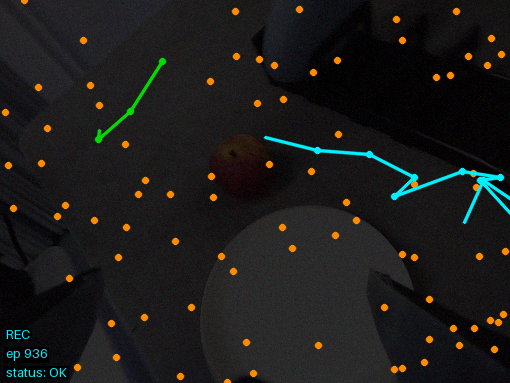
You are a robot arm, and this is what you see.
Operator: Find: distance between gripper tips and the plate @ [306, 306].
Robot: 26.0 cm
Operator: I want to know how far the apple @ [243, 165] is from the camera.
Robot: 42.3 cm
